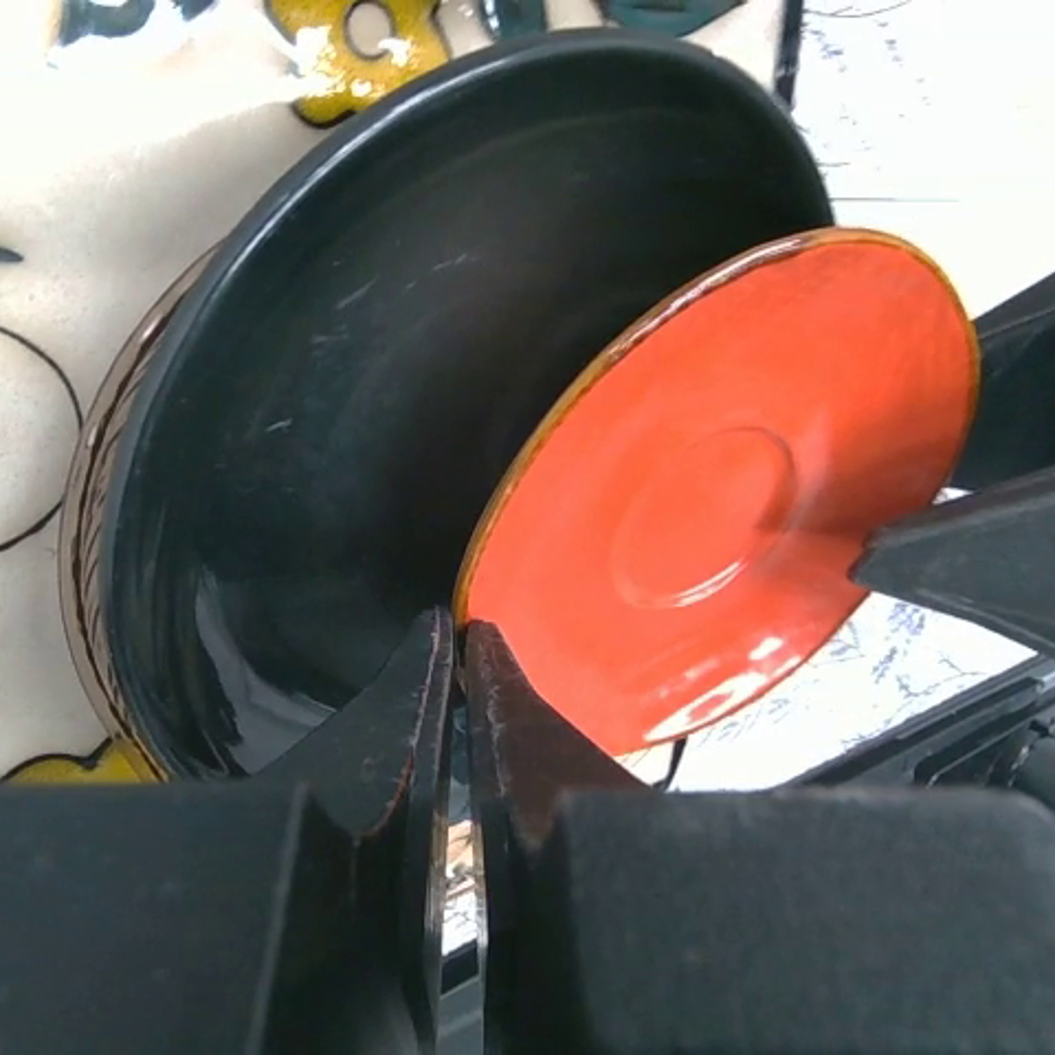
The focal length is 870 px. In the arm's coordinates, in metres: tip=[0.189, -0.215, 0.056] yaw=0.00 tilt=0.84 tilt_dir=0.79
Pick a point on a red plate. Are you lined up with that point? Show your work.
Red plate: pixel (667, 543)
Spot straight below the gripper: (361, 585)
Error right in the image ≈ 0.043 m
Error up in the image ≈ 0.011 m
Image right, in the arm's axes = (cos(yaw), sin(yaw)) = (cos(0.00), sin(0.00)) = (1.000, 0.000)
Image up, in the arm's axes = (-sin(yaw), cos(yaw)) = (0.000, 1.000)
Move = error right * image right + error up * image up = 0.043 * (1.000, 0.000) + 0.011 * (0.000, 1.000) = (0.043, 0.011) m
Goal = tip + move = (0.189, -0.215) + (0.043, 0.011) = (0.232, -0.204) m
Length of the move = sqrt(0.043^2 + 0.011^2) = 0.044 m
Lined up (within 0.02 m)? 0.044 >= 0.02, so no
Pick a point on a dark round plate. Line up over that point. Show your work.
Dark round plate: pixel (343, 385)
Spot straight below the gripper: (361, 585)
Error right in the image ≈ -0.018 m
Error up in the image ≈ 0.045 m
Image right, in the arm's axes = (cos(yaw), sin(yaw)) = (cos(0.00), sin(0.00)) = (1.000, 0.000)
Image up, in the arm's axes = (-sin(yaw), cos(yaw)) = (0.000, 1.000)
Move = error right * image right + error up * image up = -0.018 * (1.000, 0.000) + 0.045 * (0.000, 1.000) = (-0.018, 0.045) m
Goal = tip + move = (0.189, -0.215) + (-0.018, 0.045) = (0.171, -0.170) m
Length of the move = sqrt((-0.018)^2 + 0.045^2) = 0.048 m
Already lined up (within 0.02 m)? 0.048 >= 0.02, so no
